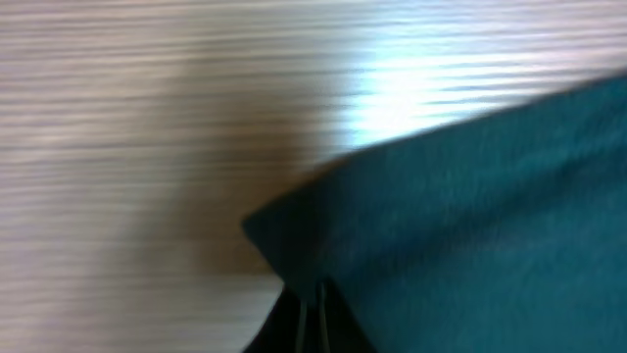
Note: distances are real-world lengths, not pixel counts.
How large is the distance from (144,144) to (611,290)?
6.40 inches

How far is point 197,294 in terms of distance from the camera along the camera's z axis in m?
0.11

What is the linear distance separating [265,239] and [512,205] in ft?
0.27

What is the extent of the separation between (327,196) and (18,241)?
104mm

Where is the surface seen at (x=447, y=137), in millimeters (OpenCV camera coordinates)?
(43, -13, 102)

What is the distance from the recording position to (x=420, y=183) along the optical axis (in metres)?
0.10

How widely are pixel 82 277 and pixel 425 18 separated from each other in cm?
14.1

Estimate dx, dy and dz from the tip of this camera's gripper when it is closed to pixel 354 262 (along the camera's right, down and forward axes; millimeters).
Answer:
(14, -6, 8)

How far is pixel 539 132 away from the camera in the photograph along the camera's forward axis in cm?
10.2

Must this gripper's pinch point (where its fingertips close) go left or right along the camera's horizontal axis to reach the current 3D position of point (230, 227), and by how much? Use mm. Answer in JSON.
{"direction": "left", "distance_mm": 27}

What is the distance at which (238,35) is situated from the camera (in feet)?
0.32

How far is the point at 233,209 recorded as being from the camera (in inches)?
4.13

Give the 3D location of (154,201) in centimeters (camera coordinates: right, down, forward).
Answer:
(-5.2, 0.8, 10.4)

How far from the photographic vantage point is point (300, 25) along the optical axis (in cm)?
9.9

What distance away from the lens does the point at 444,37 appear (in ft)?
0.33

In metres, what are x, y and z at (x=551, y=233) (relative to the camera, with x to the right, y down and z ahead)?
(0.078, 0.019, 0.104)

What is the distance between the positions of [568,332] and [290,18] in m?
0.14

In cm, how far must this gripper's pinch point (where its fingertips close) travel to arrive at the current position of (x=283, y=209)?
2.6

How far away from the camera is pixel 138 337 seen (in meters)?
0.11

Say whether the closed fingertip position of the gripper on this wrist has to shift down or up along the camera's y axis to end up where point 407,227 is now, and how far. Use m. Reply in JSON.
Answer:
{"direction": "up", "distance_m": 0.017}

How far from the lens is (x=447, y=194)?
10.3 centimetres
